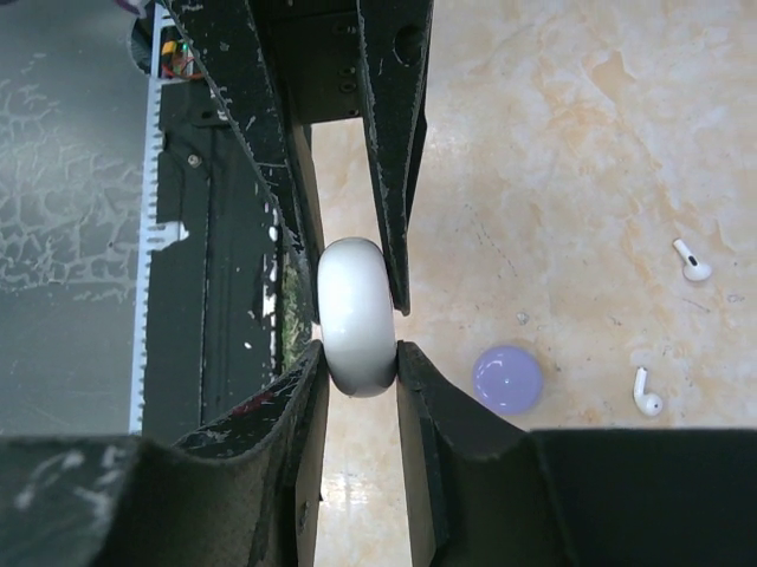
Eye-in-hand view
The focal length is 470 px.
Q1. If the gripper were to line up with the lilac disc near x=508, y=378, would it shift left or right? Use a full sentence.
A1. Aligning the TCP with the lilac disc near x=508, y=378 requires a shift to the right.

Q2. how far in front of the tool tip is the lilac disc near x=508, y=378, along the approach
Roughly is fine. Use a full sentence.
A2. In the gripper's forward direction, the gap from the tips to the lilac disc near x=508, y=378 measures 79 mm.

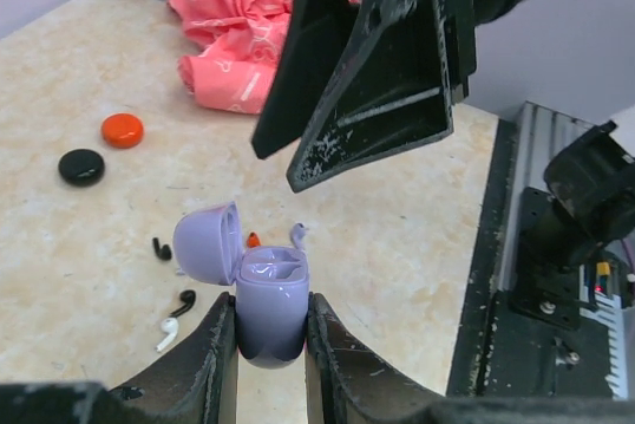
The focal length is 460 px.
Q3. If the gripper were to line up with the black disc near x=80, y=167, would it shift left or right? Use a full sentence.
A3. Aligning the TCP with the black disc near x=80, y=167 requires a shift to the left.

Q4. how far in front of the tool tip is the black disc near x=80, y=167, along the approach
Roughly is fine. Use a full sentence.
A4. In the gripper's forward direction, the gap from the tips to the black disc near x=80, y=167 measures 303 mm.

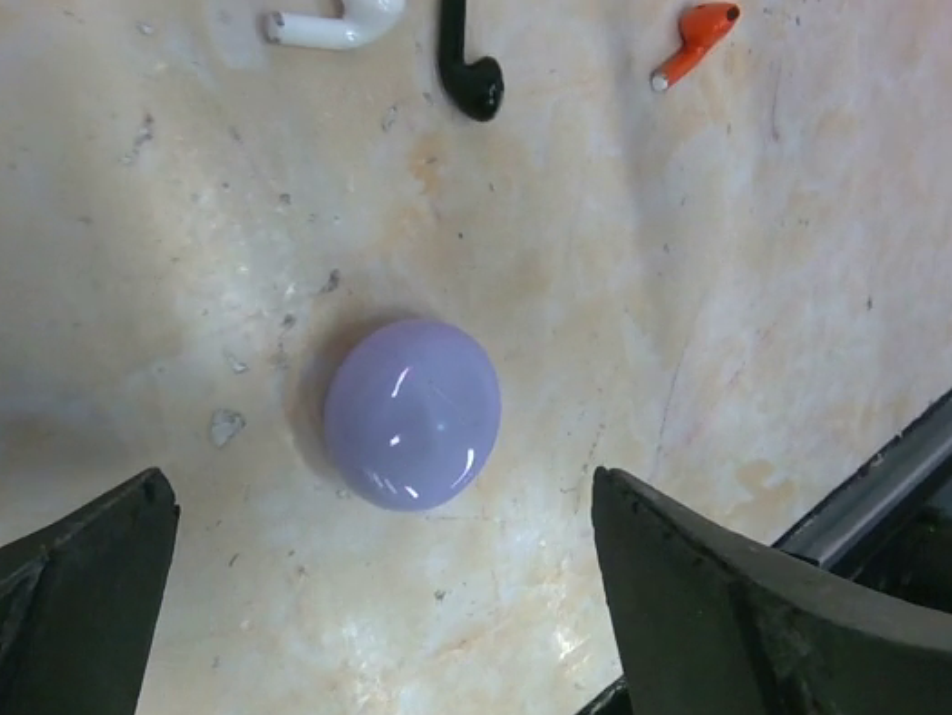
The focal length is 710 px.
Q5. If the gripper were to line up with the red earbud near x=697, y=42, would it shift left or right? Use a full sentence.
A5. Aligning the TCP with the red earbud near x=697, y=42 requires a shift to the right.

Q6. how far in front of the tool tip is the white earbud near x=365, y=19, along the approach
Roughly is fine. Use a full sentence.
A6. In the gripper's forward direction, the gap from the tips to the white earbud near x=365, y=19 measures 83 mm.

